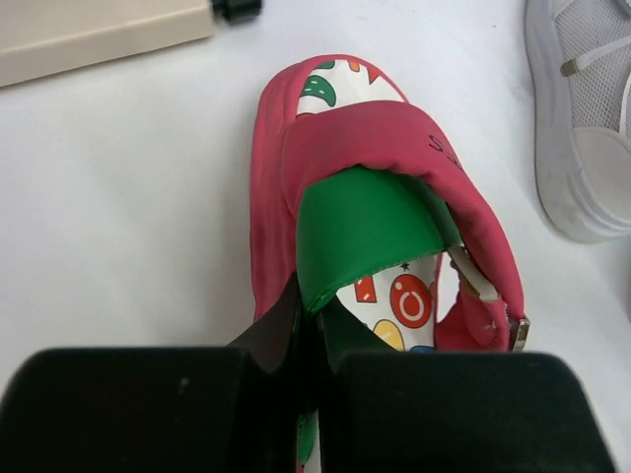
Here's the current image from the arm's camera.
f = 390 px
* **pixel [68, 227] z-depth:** 0.20 metres.
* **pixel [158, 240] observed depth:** 0.21 metres.
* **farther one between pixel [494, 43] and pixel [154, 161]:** Pixel [494, 43].
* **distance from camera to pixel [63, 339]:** 0.19 metres.
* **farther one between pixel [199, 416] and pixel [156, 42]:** Pixel [156, 42].
